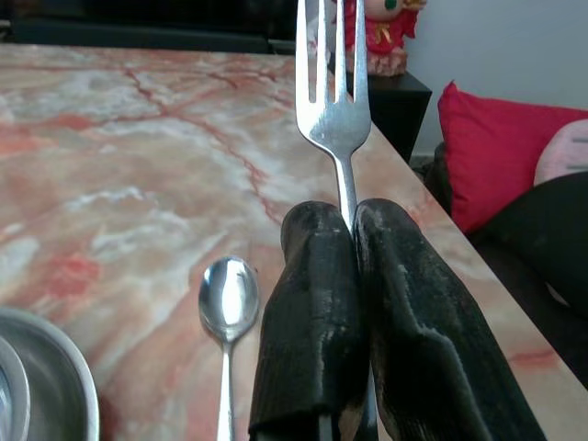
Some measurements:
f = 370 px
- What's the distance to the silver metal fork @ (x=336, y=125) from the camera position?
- Looks like 118 mm.
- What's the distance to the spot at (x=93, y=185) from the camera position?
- Looks like 373 mm.
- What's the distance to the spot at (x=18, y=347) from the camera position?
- Looks like 183 mm.
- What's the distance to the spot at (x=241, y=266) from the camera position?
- Looks like 270 mm.
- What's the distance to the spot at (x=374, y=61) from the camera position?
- Looks like 1367 mm.
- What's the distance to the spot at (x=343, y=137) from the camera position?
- Looks like 116 mm.
